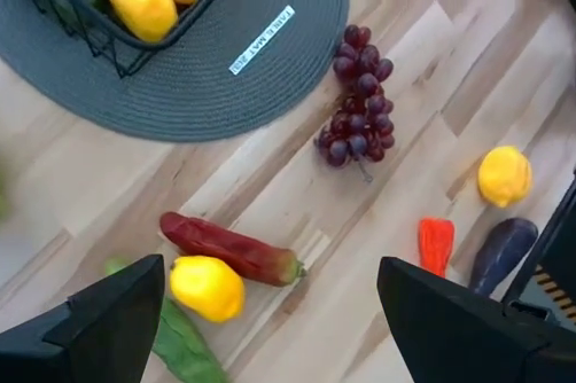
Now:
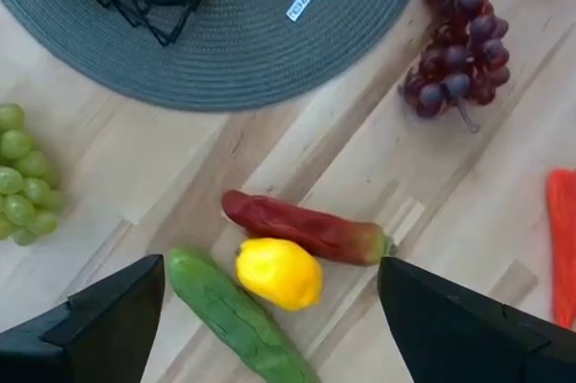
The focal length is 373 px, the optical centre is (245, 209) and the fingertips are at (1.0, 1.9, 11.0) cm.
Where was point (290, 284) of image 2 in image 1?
[218, 297]
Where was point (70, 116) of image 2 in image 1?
[22, 127]
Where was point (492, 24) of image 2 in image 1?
[383, 103]
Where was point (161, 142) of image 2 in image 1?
[108, 162]
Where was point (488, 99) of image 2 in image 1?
[379, 157]
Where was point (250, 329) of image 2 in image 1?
[178, 337]
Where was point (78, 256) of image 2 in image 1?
[12, 261]
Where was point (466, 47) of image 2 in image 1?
[364, 116]
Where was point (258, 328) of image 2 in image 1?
[186, 337]
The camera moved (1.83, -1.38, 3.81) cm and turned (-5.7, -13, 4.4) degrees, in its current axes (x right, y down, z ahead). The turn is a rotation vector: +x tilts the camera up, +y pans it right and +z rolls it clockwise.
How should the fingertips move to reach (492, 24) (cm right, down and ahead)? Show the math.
Same point in image 1: (383, 103)
Lens distortion: small
Corrected for the turn = (383, 103) rotated by (5.7, 13, -4.4) degrees = (486, 30)
Shift in x = 486 - 492 = -6 px, too small to triangulate
Depth by eye ≈ 25.1 cm
Right of the camera ≈ 16.9 cm
Down from the camera ≈ -12.6 cm
Offset = (right, down, depth) - fingertips = (16.9, -12.6, 25.1) - (1.0, 1.9, 11.0) = (15.9, -14.5, 14.1) cm
Would the fingertips close on that exact spot? no
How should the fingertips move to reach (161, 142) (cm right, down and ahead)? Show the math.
Same point in image 1: (108, 162)
Lens distortion: small
Corrected for the turn = (108, 162) rotated by (5.7, 13, -4.4) degrees = (192, 134)
Shift in x = 192 - 161 = 31 px
Pixels from centre = 192 - 245 = -53 px
Depth = (focal length * move right - pixels from centre * move ahead) / shift = (373 * 1.83 - (-53) * 3.81) / 31 = (682.59 - (-201.93)) / 31 = 884.52 / 31 = 28.5 cm
Right of the camera = (x - centre x) * depth / focal length = (161 - 245) * 28.5 / 373 = -6.4 cm
Down from the camera = (y - centre y) * depth / focal length = (142 - 209) * 28.5 / 373 = -5.1 cm
Offset = (right, down, depth) - fingertips = (-6.4, -5.1, 28.5) - (1.0, 1.9, 11.0) = (-7.4, -7.0, 17.5) cm
Would the fingertips close on that exact spot? no
